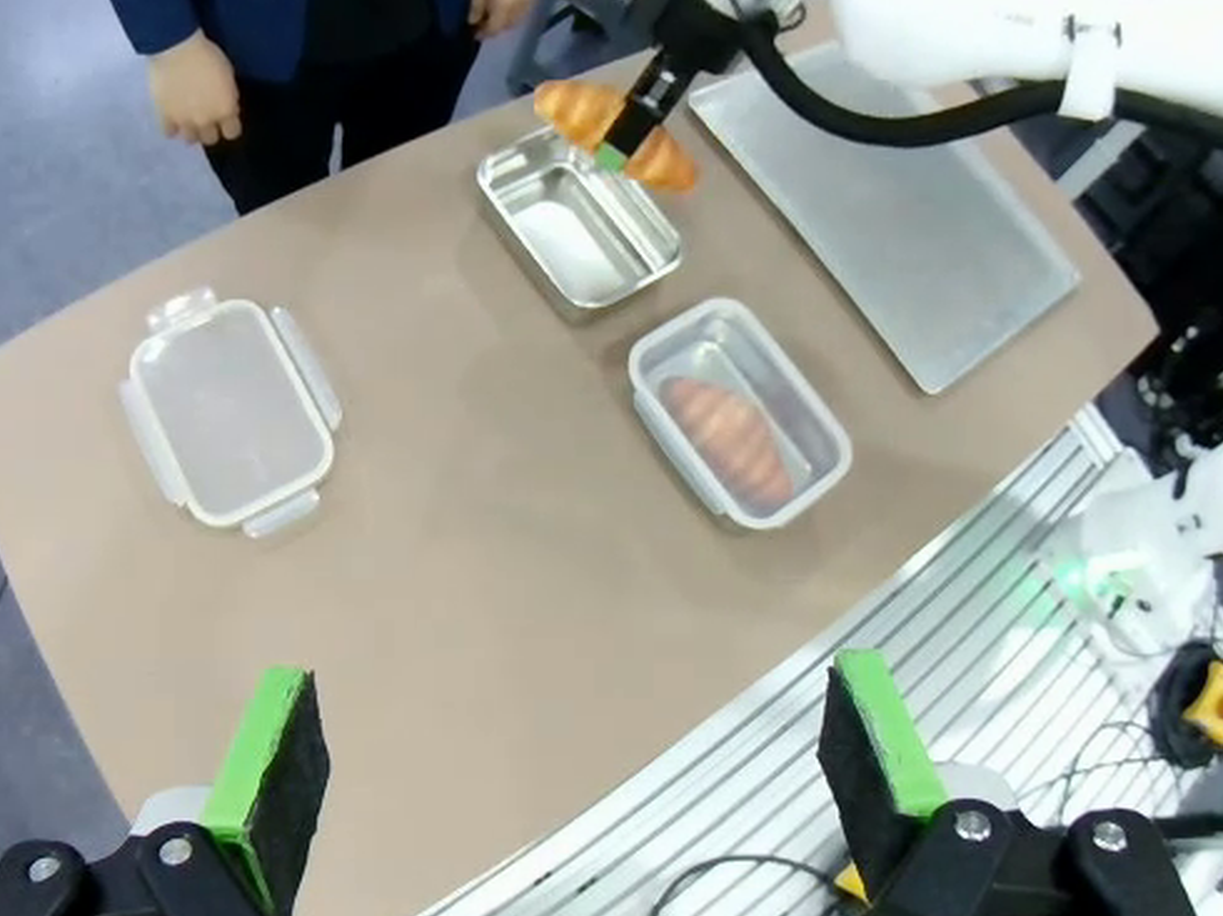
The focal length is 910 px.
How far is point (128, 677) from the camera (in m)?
0.635
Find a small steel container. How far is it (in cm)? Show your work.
Pixel: (587, 233)
Edge pixels: (520, 143), (632, 293)
Size in the image = sqrt((632 - 520)**2 + (293 - 143)**2) = 187 px
True size ~ 17.9 cm
Distance from the camera = focal length * true size / size in the image = 910 * 17.9 / 187 = 87.1 cm
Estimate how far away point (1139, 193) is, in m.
2.177
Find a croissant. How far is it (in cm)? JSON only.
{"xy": [582, 108], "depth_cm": 67.1}
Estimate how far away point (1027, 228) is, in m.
0.957
